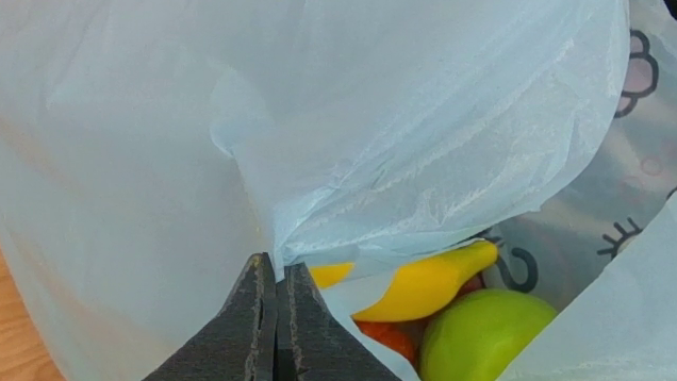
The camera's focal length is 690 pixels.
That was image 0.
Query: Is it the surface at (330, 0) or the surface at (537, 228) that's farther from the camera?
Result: surface at (537, 228)
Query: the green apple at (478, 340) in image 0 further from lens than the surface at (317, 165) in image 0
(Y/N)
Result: Y
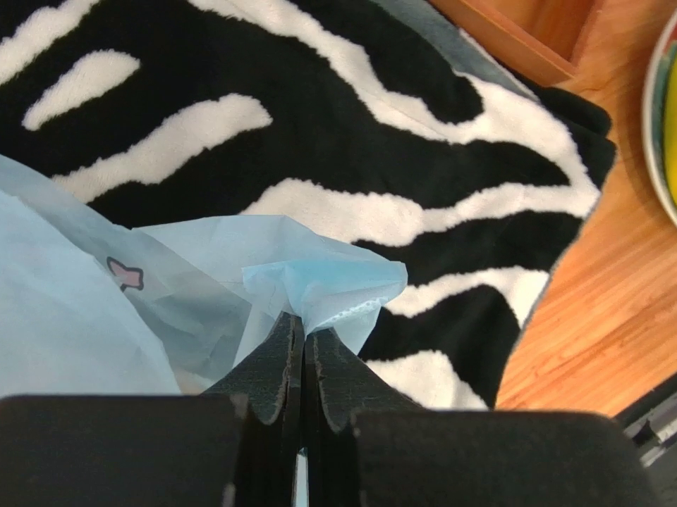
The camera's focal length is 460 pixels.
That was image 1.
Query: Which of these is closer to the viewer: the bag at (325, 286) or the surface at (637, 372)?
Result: bag at (325, 286)
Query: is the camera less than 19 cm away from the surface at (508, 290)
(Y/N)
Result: N
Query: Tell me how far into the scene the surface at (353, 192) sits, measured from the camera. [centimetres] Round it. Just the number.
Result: 25
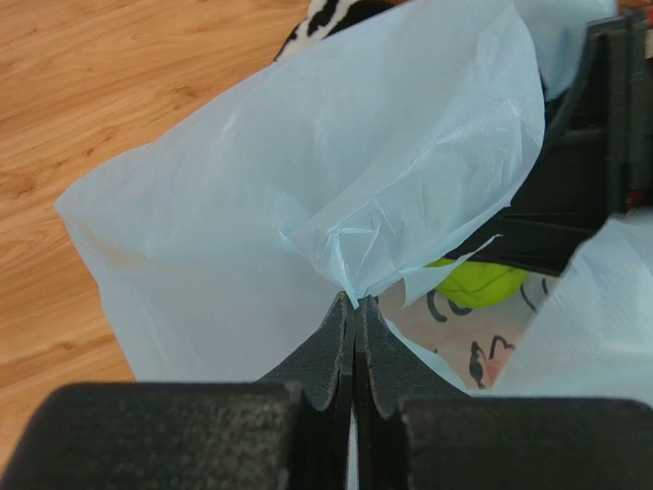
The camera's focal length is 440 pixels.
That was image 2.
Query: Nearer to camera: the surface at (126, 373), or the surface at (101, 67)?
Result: surface at (126, 373)
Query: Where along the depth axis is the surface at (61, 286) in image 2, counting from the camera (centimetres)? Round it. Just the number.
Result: 42
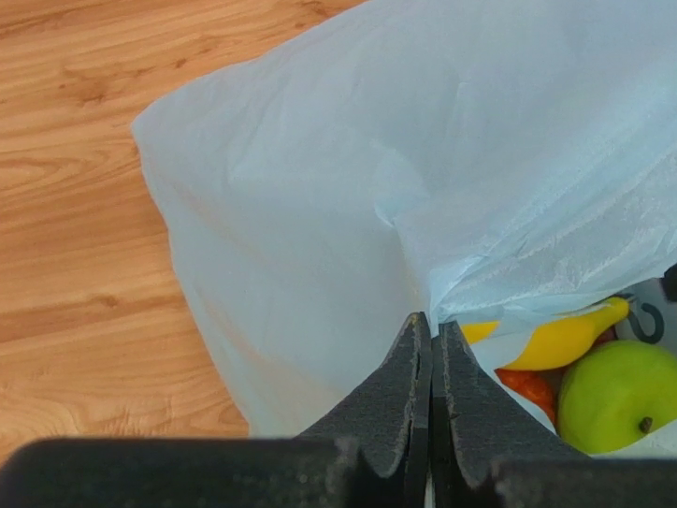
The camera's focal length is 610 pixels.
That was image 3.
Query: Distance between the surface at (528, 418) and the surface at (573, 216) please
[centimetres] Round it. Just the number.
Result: 8
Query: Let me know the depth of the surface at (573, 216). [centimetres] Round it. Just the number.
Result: 15
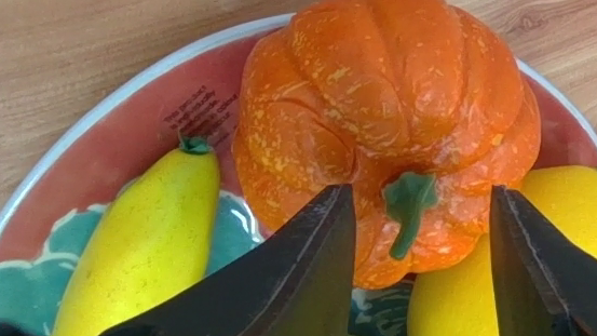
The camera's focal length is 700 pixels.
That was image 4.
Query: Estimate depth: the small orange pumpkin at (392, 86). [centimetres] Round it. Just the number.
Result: 15
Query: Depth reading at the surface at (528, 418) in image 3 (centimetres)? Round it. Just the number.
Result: 9
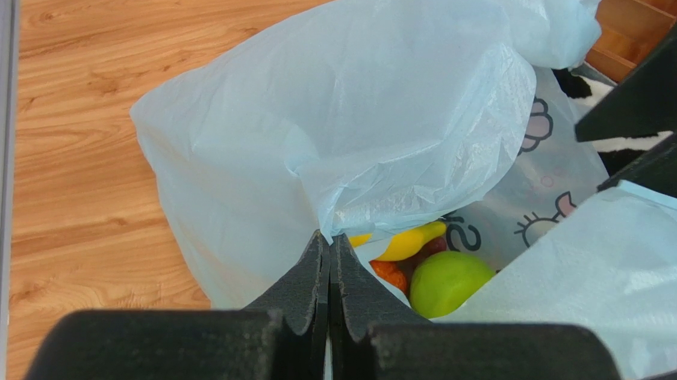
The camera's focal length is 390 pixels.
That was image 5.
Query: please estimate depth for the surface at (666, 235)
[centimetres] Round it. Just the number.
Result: 17
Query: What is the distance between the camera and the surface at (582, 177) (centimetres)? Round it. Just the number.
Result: 31
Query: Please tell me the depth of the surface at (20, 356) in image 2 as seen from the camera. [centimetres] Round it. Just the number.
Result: 40
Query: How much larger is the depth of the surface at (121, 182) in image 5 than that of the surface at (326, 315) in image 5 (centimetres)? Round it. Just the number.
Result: 34
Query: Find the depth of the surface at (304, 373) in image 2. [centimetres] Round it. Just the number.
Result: 8
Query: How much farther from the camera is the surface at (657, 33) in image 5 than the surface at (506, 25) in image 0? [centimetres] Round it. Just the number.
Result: 26
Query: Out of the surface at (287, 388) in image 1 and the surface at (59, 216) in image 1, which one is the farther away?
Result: surface at (59, 216) in image 1
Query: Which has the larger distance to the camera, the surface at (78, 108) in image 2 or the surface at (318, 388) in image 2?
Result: surface at (78, 108) in image 2
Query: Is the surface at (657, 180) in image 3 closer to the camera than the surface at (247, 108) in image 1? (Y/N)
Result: Y
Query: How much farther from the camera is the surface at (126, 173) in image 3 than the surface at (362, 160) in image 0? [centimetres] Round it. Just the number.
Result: 31
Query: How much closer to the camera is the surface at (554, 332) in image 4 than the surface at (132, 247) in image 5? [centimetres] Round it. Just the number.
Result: 32
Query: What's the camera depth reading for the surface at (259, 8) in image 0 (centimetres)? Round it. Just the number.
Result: 20
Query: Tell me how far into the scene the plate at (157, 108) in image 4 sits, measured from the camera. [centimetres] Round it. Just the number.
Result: 19
